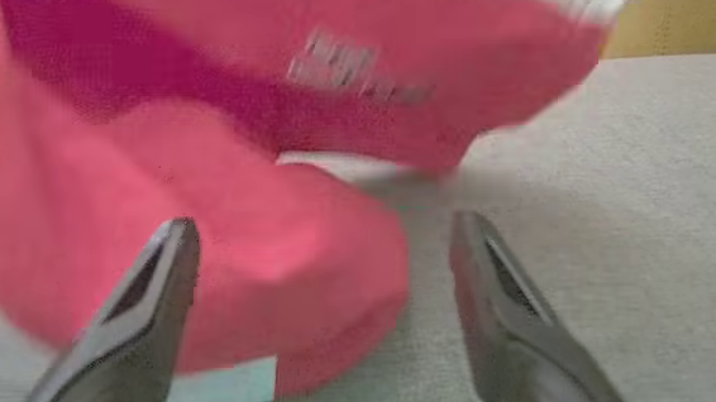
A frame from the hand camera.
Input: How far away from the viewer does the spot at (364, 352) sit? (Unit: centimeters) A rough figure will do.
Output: approx. 22 centimetres
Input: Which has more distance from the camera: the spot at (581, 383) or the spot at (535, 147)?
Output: the spot at (535, 147)
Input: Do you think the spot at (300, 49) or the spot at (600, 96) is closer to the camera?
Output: the spot at (300, 49)
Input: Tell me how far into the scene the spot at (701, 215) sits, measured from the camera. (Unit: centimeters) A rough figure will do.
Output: approx. 28 centimetres
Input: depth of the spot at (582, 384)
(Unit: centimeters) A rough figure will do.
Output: approx. 7 centimetres
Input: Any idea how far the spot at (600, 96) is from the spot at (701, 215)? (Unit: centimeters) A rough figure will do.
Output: approx. 14 centimetres
